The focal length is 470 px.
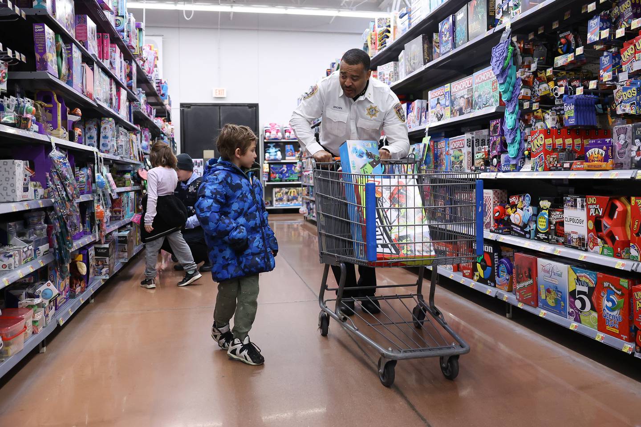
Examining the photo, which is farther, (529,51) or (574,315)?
(529,51)

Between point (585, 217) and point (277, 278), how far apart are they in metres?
2.70

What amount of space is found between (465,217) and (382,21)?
3755mm

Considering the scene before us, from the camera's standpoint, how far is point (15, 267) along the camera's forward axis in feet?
7.42

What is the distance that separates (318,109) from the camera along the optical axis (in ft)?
9.79

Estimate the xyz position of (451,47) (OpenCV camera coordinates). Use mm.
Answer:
(1037, -1316, 3703)

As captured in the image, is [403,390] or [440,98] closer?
[403,390]

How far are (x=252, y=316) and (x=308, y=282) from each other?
1.81 metres

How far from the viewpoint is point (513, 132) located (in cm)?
296

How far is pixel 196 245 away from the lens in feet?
16.0

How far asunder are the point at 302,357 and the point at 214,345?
534 mm

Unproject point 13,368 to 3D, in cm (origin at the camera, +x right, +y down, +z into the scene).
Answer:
(-148, 75, 226)

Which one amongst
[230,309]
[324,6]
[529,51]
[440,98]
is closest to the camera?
[230,309]

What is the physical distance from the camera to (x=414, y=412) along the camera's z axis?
1806 millimetres

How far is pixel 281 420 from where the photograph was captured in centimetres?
176

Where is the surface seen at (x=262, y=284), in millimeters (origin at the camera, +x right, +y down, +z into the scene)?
(-512, 626, 4129)

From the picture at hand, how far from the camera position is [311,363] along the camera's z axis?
2.30 meters

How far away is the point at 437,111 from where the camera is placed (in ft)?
13.2

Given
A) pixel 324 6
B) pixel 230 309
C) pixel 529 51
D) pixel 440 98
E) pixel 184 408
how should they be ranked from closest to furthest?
1. pixel 184 408
2. pixel 230 309
3. pixel 529 51
4. pixel 440 98
5. pixel 324 6

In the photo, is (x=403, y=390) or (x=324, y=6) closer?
(x=403, y=390)

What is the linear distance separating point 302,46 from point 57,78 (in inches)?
401

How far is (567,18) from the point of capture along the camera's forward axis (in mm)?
2725

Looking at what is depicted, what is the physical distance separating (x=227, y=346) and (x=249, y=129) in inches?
45.2
